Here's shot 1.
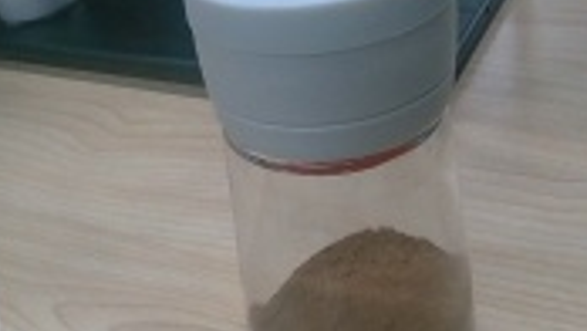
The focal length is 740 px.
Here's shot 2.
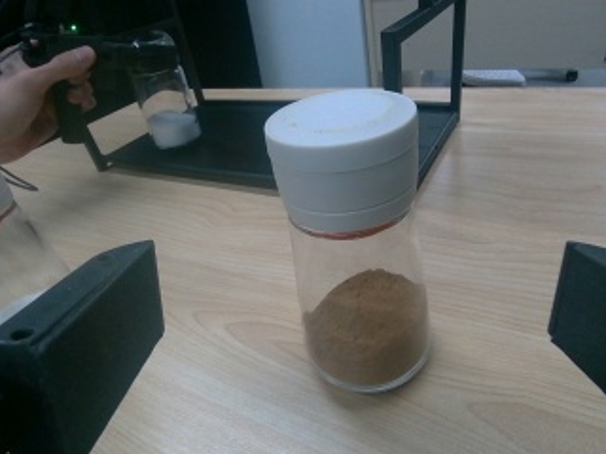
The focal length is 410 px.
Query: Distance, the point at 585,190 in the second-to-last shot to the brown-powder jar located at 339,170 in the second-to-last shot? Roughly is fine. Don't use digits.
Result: Nineteen centimetres
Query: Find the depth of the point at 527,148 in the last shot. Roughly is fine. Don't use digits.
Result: Forty-four centimetres
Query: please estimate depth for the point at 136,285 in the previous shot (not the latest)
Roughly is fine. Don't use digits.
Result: Thirty-one centimetres
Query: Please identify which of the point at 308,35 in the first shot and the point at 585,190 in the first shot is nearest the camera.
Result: The point at 308,35 in the first shot
